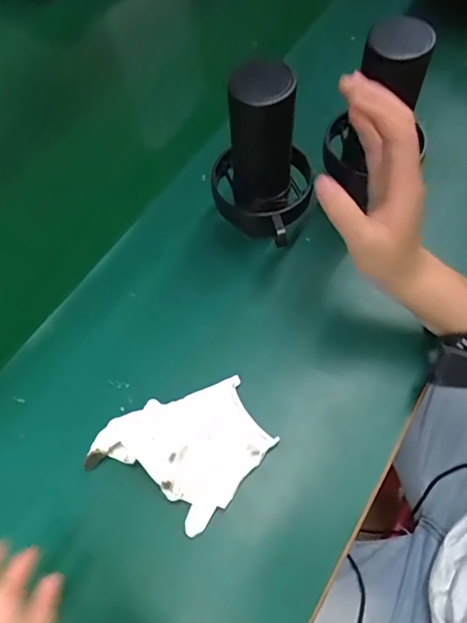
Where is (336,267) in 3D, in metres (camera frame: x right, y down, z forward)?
(0.111, -0.047, 0.497)

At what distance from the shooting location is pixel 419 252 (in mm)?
342

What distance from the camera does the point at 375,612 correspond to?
424mm

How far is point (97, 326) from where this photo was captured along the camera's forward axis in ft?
1.557

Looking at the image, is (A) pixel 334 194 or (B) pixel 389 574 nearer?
(A) pixel 334 194

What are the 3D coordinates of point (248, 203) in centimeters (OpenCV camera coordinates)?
(1.4, -10.6, 45.7)

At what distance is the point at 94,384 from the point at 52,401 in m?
0.044

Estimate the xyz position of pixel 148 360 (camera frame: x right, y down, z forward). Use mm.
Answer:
(-90, 52, 490)

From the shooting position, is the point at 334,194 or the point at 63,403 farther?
the point at 63,403

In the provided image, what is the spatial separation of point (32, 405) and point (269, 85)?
0.368 m

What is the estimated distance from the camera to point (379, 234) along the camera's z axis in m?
0.329

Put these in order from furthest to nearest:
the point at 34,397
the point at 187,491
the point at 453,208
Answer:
the point at 453,208
the point at 34,397
the point at 187,491

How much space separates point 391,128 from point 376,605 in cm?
41.3

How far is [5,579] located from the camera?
292 millimetres

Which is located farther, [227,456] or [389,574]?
[389,574]

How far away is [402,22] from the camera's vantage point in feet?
1.225

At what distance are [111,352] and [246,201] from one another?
0.206 metres

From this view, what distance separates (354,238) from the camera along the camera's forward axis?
333 millimetres

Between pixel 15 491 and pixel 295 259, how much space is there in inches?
14.57

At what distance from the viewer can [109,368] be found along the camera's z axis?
479 mm

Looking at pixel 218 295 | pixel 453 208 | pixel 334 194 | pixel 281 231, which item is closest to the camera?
pixel 334 194

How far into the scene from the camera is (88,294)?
0.467 metres

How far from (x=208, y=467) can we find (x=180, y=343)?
0.154 m
